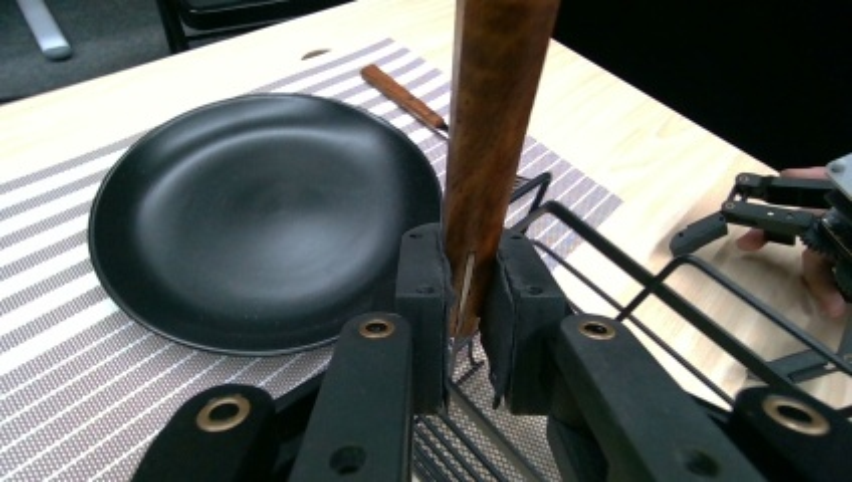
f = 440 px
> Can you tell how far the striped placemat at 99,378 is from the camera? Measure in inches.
8.8 inches
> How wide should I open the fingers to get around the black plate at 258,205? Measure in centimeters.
18.9 centimeters
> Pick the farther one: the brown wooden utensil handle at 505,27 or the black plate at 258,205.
the black plate
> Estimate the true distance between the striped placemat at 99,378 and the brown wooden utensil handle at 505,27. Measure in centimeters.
26.4 centimeters
